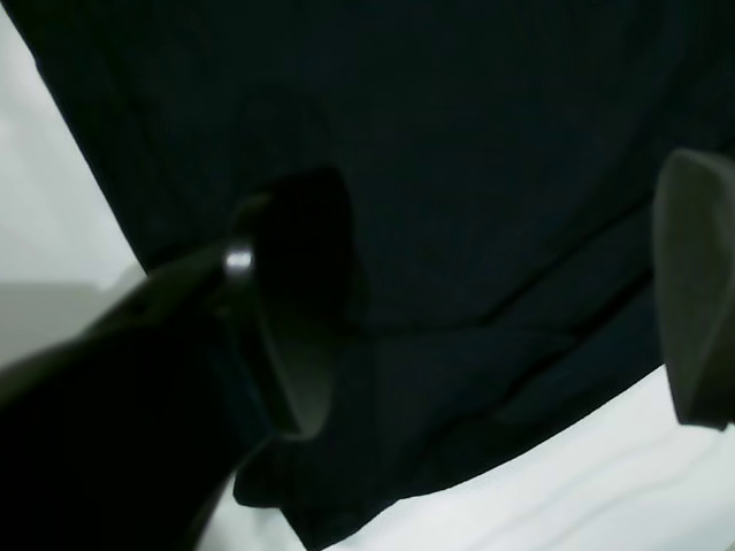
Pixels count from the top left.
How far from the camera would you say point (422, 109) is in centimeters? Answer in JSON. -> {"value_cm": 29.2}
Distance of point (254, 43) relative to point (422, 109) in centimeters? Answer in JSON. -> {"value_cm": 7.6}
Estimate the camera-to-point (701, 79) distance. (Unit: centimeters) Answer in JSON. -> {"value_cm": 31.8}
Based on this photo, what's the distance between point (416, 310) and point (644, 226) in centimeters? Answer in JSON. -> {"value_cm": 13.0}
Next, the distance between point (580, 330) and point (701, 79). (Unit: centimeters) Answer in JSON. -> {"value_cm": 16.0}
